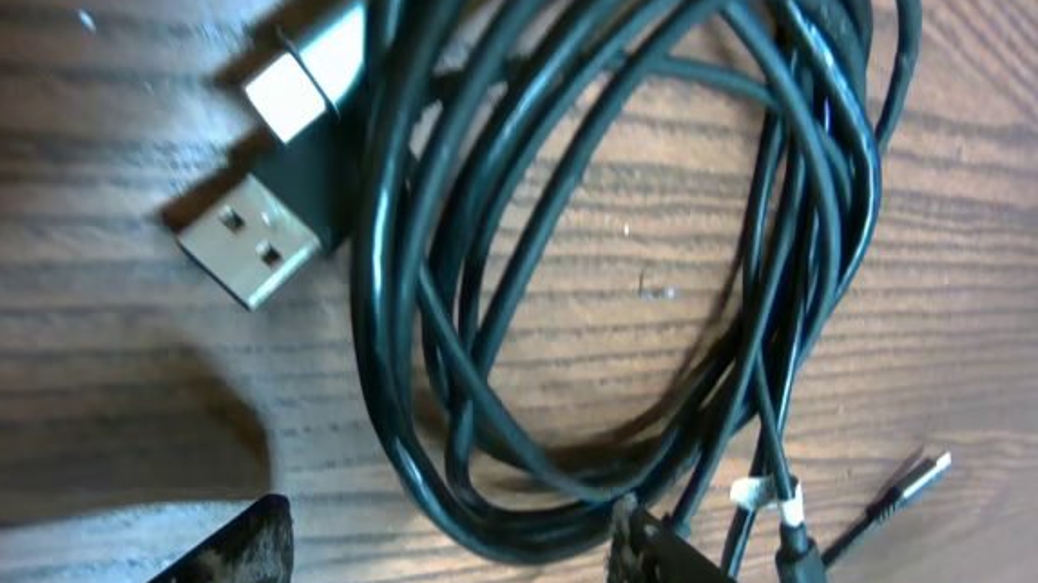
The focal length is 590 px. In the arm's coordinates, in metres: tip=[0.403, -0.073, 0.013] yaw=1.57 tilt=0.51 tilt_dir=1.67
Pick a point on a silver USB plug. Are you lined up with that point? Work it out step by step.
Silver USB plug: pixel (250, 241)
Going straight down, the gripper lands at: (434, 504)
Gap right in the picture ≈ -0.023 m
Gap up in the picture ≈ 0.048 m
Picture right, in the arm's axes = (cos(yaw), sin(yaw)) = (cos(1.57), sin(1.57)) = (0.001, 1.000)
Picture up, in the arm's axes = (-sin(yaw), cos(yaw)) = (-1.000, 0.001)
Move = gap right × picture right + gap up × picture up = -0.023 × (0.001, 1.000) + 0.048 × (-1.000, 0.001) = (-0.048, -0.023) m
Goal = tip + move = (0.403, -0.073) + (-0.048, -0.023) = (0.355, -0.096) m
Length of the move = √((-0.048)² + (-0.023)²) = 0.053 m
Lined up (within 0.02 m)? 0.053 ≥ 0.02, so no
